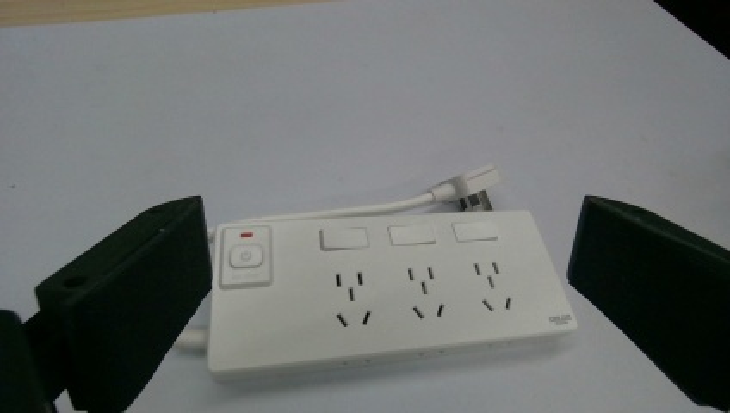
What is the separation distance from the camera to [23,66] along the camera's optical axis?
30.5cm

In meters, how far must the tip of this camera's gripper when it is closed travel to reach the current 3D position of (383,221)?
0.14

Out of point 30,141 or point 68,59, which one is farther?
point 68,59

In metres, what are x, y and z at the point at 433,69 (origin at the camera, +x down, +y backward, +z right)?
(-0.141, -0.384, 0.070)

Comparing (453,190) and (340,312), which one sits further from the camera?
(453,190)

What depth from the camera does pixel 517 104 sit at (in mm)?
372

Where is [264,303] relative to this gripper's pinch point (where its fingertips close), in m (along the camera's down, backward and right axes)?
(0.051, -0.094, -0.065)

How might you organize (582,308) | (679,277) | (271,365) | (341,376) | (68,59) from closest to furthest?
(679,277) → (271,365) → (341,376) → (582,308) → (68,59)

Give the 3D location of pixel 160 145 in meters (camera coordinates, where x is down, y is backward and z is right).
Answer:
(-0.047, -0.283, -0.156)

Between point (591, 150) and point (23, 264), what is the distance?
44.3 centimetres

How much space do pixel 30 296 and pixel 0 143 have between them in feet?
0.42

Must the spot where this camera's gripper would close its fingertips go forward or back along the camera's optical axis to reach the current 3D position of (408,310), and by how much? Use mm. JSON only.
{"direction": "forward", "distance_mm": 104}

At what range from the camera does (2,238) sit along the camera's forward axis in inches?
8.98

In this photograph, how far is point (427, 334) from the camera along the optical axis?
0.689 feet

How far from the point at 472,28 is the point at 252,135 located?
298 mm

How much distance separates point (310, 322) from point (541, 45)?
41.9 cm

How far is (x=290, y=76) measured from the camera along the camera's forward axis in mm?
346

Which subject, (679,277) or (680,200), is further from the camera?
(680,200)

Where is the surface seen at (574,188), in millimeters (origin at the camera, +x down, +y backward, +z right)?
(-16, -317, 178)

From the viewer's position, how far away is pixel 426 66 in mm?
385

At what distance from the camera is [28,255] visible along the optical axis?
0.23 metres

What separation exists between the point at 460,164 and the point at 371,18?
214 millimetres

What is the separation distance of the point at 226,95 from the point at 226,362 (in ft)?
0.74

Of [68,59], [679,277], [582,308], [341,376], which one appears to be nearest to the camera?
[679,277]

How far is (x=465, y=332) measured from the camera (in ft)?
0.70

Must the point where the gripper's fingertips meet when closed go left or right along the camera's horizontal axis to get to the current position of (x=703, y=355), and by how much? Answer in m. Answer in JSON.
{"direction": "right", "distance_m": 0.049}

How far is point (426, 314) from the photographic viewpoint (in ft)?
0.71
